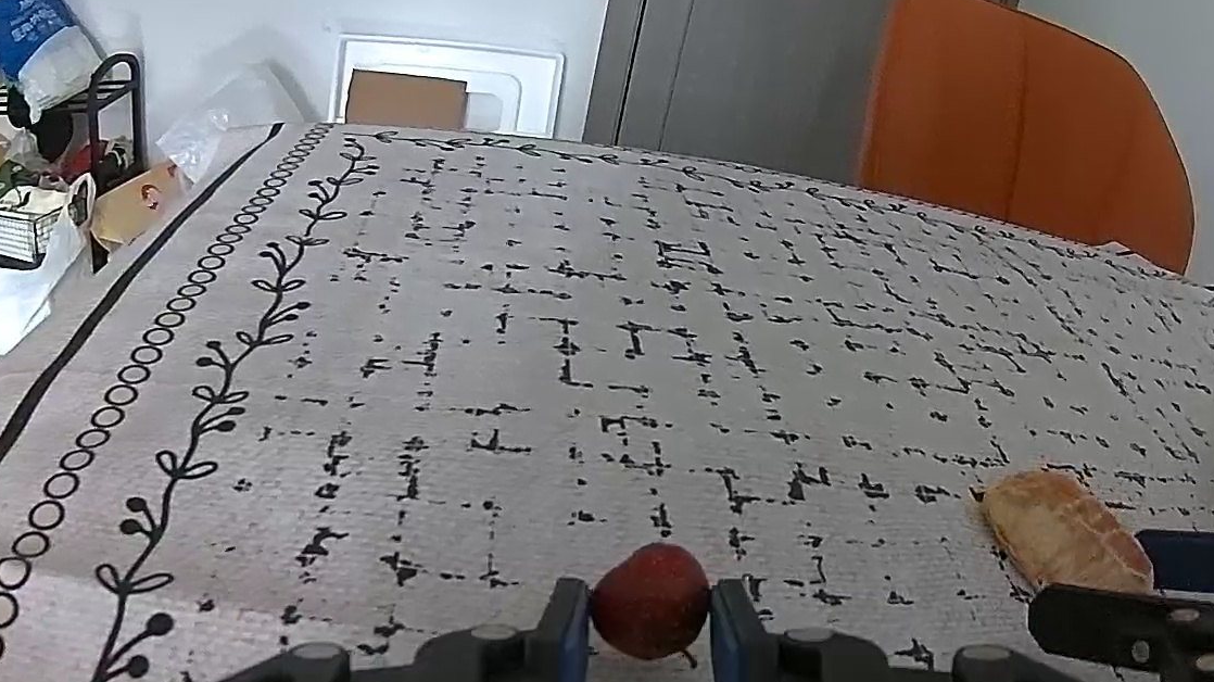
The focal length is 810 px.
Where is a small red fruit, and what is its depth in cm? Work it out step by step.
Position in the image: (653, 601)
Endpoints: (608, 641), (700, 567)
Size in pixels = sqrt((700 - 608)^2 + (641 - 567)^2) = 118 px
Real size ≈ 2.2 cm
Depth = focal length * real size / size in pixels = 810 * 2.2 / 118 = 15.1 cm
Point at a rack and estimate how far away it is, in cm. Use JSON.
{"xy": [110, 86], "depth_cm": 131.8}
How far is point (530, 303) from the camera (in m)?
0.297
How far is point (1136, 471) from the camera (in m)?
0.291
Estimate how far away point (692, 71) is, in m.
1.597
